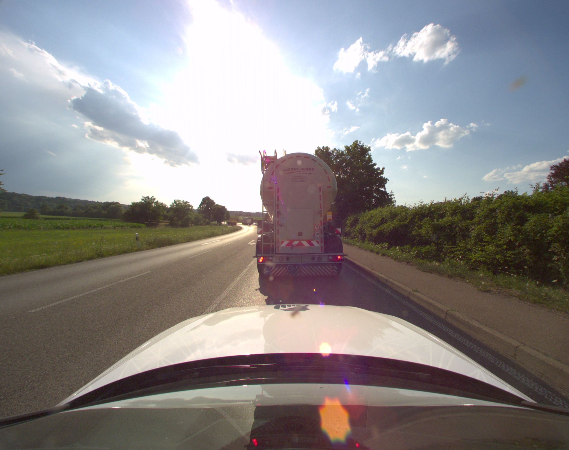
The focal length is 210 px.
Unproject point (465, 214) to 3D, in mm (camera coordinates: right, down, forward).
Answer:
(6243, -318, 7499)

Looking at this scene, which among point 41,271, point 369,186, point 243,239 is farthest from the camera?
point 369,186

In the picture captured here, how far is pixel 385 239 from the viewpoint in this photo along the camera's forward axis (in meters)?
11.2

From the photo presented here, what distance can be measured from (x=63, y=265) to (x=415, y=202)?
15.4 metres

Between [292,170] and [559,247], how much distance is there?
5.98m

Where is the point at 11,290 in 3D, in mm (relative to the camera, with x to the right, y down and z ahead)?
(-6442, 1525, 4947)

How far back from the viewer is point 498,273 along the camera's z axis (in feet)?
16.4

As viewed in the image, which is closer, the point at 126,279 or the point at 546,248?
the point at 546,248

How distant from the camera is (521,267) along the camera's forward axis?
4954 millimetres

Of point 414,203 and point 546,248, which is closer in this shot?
point 546,248

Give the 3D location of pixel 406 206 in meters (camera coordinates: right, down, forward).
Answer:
(6.69, -0.97, 12.04)

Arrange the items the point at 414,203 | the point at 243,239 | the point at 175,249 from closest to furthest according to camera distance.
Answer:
the point at 414,203
the point at 175,249
the point at 243,239

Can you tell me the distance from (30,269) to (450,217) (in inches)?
582

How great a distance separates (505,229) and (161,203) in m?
84.7

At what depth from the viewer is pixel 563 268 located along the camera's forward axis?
164 inches

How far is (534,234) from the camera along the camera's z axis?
15.6 ft

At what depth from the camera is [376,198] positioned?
82.6ft

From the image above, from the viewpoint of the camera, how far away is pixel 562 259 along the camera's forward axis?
4.26 m

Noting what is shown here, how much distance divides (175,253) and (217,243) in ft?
20.3

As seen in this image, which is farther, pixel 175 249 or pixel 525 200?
pixel 175 249

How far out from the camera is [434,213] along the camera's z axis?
28.8ft

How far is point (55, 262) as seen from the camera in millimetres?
8299

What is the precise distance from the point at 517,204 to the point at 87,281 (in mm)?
11607
